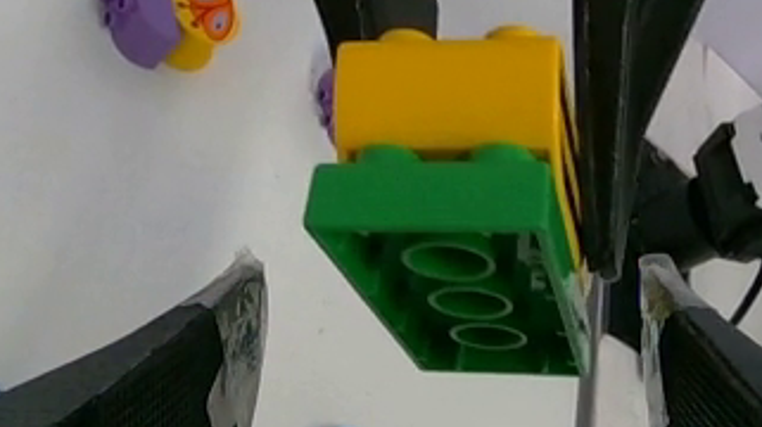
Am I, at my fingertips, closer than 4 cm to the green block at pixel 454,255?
yes
